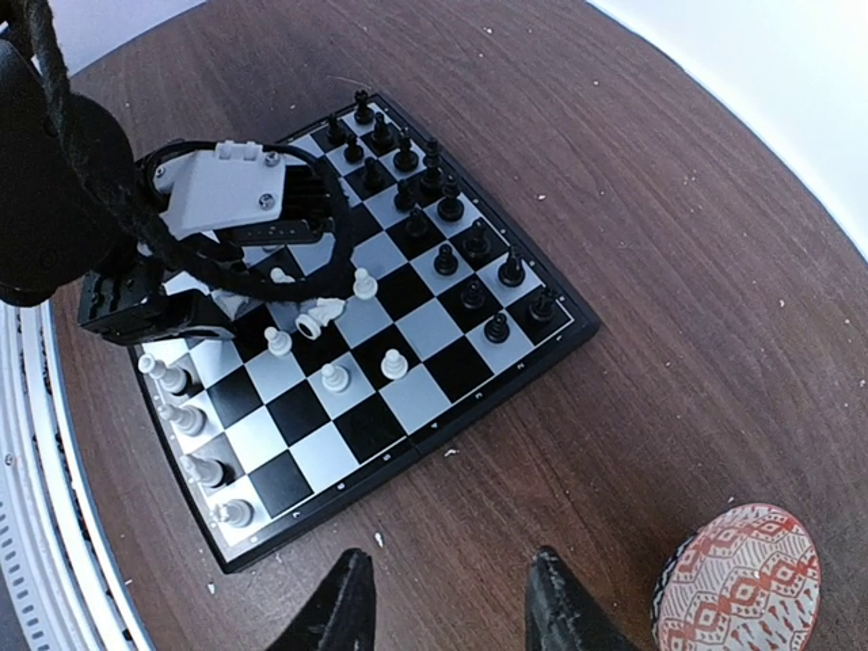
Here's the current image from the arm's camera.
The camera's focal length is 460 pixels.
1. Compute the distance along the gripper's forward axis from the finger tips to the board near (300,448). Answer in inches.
5.6
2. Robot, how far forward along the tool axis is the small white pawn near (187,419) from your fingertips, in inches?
5.6
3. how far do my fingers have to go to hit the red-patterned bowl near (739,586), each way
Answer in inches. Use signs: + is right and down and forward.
(+7.5, +6.2, +2.8)
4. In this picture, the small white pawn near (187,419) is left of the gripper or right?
left
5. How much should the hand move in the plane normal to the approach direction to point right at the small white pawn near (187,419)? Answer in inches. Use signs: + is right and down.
(-6.2, +2.7)
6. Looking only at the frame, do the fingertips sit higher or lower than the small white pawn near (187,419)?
lower
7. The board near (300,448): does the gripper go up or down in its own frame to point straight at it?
down
